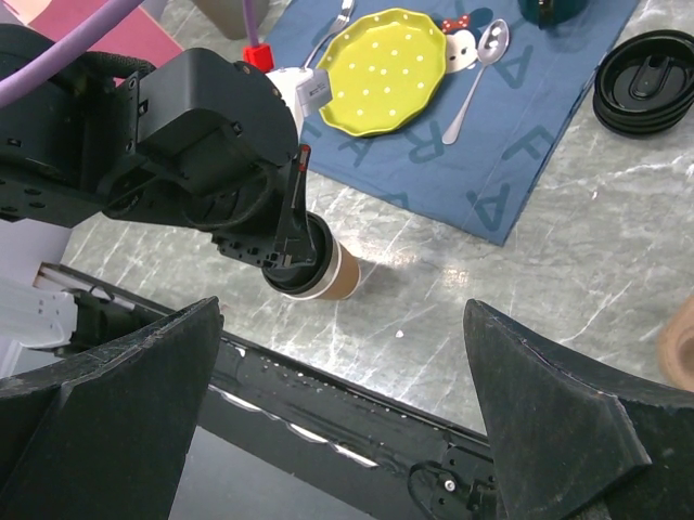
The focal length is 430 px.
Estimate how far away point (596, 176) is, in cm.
46.0
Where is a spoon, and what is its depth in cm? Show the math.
Position in the image: (495, 40)
Edge pixels: (444, 143), (505, 21)
Apparent size = √((505 − 444)² + (143 − 21)²) = 136 px
Actual size ≈ 17.0 cm
Depth = focal length × actual size ÷ apparent size = 430 × 17.0 ÷ 136 = 53.8 cm
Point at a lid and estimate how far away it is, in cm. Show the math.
Position in the image: (644, 80)
Edge pixels: (643, 34), (643, 134)
Apparent size = 134 − 34 = 100 px
Actual size ≈ 9.8 cm
Depth = focal length × actual size ÷ apparent size = 430 × 9.8 ÷ 100 = 42.1 cm
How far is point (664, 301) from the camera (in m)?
0.409
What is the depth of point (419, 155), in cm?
54.5
